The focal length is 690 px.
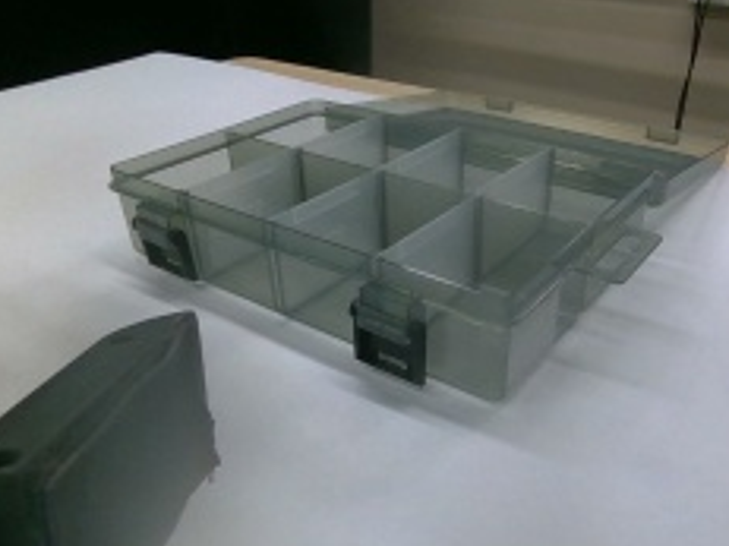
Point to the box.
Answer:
[411,216]

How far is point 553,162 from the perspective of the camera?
0.304m

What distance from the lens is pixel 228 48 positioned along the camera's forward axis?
141.7cm

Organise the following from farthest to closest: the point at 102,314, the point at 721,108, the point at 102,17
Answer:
the point at 721,108 → the point at 102,17 → the point at 102,314

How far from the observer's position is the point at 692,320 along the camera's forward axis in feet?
0.825

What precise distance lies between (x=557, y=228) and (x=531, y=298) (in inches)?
2.00

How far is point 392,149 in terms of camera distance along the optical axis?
1.176 ft

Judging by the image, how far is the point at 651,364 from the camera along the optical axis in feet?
0.758

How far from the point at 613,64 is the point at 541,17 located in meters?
0.192

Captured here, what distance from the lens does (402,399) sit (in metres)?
0.225

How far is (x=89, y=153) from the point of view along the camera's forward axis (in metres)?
0.451

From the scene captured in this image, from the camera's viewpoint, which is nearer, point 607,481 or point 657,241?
point 607,481

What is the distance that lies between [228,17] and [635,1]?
0.820 meters

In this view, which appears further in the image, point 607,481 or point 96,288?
point 96,288

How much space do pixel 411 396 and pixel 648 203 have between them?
0.421ft

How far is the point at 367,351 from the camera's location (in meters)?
0.228

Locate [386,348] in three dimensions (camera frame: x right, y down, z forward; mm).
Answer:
(8, 25, 222)

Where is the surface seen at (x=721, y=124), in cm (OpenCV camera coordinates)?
(74.9, -31.3, 137.0)
